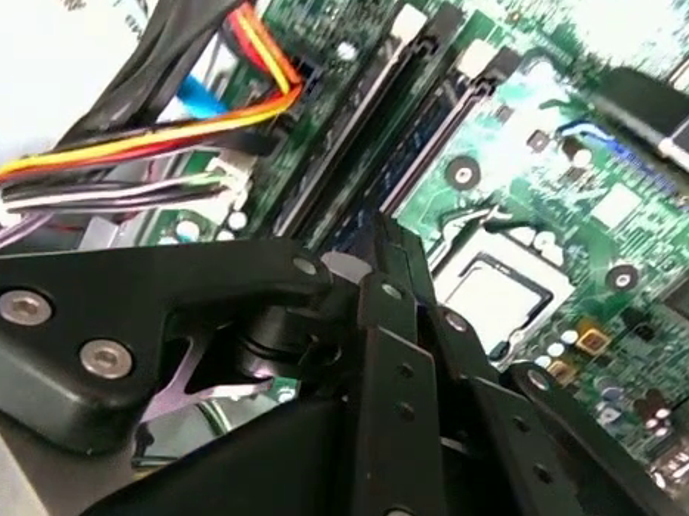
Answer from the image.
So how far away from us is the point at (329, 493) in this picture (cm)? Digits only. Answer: 7.2
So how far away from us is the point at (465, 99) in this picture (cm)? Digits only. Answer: 16.9
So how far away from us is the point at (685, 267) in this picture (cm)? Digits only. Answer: 21.3
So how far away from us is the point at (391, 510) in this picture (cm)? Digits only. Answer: 6.6
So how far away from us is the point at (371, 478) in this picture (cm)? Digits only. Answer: 6.8
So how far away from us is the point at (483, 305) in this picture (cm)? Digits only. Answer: 21.7
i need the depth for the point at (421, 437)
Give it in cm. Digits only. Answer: 8.1
